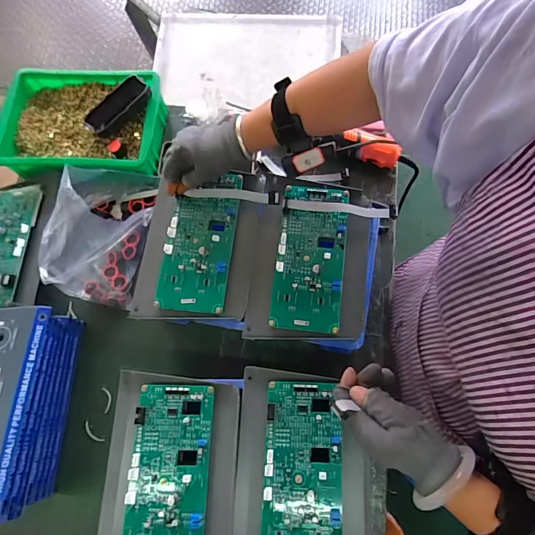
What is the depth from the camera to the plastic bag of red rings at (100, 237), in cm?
57.5
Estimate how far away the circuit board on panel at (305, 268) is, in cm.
50.7
